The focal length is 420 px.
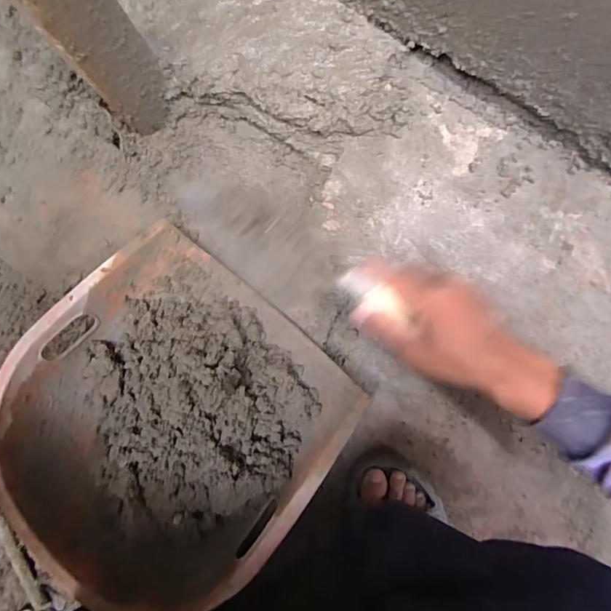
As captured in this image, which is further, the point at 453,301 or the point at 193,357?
the point at 193,357

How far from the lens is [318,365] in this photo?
551mm

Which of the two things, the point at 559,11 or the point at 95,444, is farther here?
the point at 95,444

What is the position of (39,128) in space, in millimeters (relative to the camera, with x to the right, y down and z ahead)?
(-397, -264, 618)

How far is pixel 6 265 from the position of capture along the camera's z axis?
26.55 inches

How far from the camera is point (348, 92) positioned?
0.53 m

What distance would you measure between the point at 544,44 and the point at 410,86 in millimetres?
159

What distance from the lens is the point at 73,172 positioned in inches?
24.71

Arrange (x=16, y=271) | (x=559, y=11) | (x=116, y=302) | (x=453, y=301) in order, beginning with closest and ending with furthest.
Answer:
(x=453, y=301), (x=559, y=11), (x=116, y=302), (x=16, y=271)

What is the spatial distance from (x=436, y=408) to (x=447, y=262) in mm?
192

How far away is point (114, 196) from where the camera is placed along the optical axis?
2.018ft

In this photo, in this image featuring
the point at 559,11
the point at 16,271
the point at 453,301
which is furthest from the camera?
the point at 16,271

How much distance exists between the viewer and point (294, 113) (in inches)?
21.88

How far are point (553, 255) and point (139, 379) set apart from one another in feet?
1.88

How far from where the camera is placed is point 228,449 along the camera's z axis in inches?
20.32

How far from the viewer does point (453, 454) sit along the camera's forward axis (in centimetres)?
56.8

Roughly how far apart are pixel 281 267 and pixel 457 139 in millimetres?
280

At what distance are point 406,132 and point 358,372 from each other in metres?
0.32

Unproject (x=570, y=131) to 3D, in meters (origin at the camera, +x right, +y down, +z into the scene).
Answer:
(0.309, -0.203, 0.508)

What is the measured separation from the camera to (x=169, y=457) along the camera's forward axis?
1.716 feet

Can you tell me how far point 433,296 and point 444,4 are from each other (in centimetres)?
34.4

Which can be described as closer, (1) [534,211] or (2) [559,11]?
(2) [559,11]

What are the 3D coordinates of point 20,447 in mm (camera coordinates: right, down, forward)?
(-381, 190, 550)
